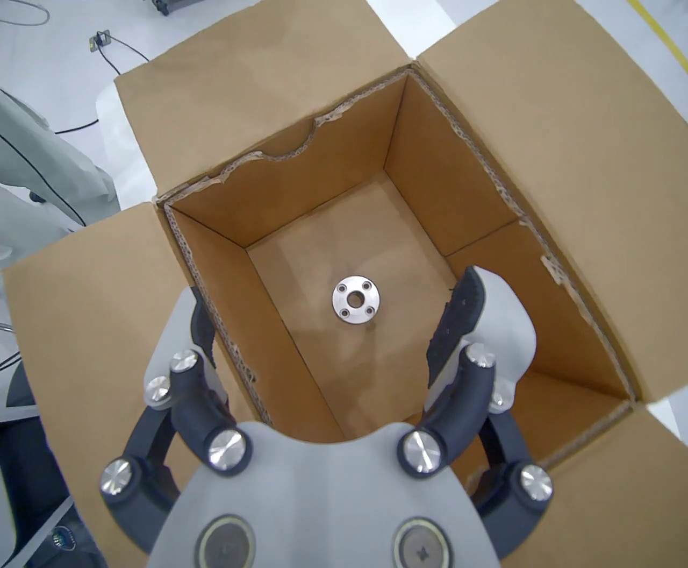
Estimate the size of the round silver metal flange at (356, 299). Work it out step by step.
True span ≈ 5.6 cm
Edge pixels: (356, 275), (356, 324)
Span in the image = 324 - 275 = 49 px
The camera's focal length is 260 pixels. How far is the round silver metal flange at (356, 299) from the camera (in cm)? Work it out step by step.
Depth = focal length × true span / span in the image = 260 × 5.6 / 49 = 29.7 cm
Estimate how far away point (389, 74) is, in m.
0.190
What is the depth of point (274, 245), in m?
0.337
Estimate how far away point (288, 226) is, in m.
0.338
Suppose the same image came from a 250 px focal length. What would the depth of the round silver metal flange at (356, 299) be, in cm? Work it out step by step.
Depth = focal length × true span / span in the image = 250 × 5.6 / 49 = 28.6 cm
